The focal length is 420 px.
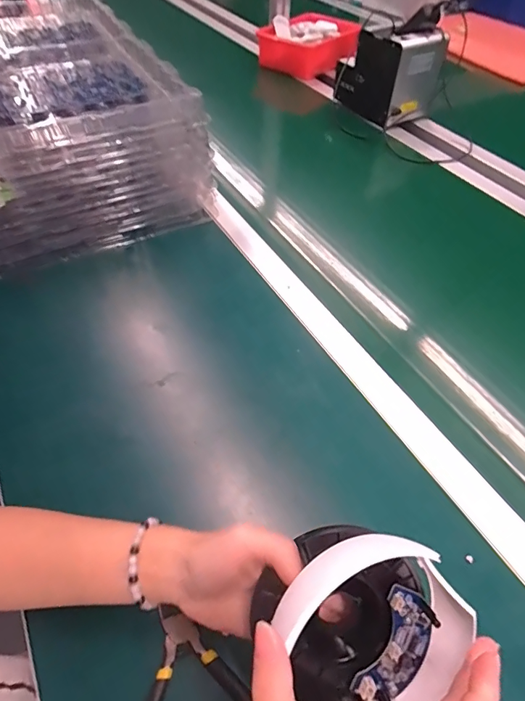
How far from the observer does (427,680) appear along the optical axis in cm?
23.7

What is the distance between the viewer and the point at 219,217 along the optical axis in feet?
2.109

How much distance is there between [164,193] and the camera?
580mm

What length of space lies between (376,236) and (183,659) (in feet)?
3.197

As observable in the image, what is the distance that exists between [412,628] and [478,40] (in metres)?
1.556

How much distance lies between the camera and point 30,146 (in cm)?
47.0

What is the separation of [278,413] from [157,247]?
340mm

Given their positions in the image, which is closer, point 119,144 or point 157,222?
point 119,144

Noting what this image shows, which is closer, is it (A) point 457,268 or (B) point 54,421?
(B) point 54,421

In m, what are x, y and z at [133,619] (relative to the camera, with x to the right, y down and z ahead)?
(-0.094, 0.194, 0.300)

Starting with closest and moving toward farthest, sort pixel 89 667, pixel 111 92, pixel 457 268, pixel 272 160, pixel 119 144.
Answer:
1. pixel 89 667
2. pixel 119 144
3. pixel 111 92
4. pixel 457 268
5. pixel 272 160

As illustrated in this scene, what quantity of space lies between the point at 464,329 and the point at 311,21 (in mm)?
947

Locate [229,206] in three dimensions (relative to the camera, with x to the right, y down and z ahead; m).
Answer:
(-0.052, -0.227, 0.654)

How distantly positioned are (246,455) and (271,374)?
10.1cm

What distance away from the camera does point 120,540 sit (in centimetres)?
26.9

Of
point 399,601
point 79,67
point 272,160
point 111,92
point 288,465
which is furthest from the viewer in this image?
point 272,160

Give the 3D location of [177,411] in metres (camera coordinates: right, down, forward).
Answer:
(-0.087, 0.062, 0.422)

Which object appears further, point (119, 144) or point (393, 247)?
point (393, 247)

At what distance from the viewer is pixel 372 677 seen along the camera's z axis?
238mm

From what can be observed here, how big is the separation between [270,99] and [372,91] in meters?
0.534

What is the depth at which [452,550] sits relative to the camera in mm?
346

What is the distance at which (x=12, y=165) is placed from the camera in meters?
0.460

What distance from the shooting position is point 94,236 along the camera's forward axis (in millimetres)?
564
